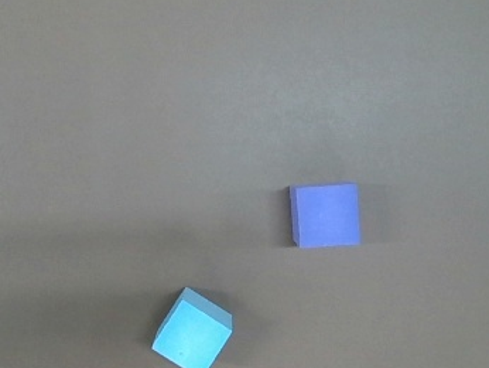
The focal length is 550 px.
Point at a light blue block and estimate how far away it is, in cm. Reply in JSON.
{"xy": [192, 331], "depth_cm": 54.4}
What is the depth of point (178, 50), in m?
0.584
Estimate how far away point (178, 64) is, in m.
0.585
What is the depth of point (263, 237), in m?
0.596
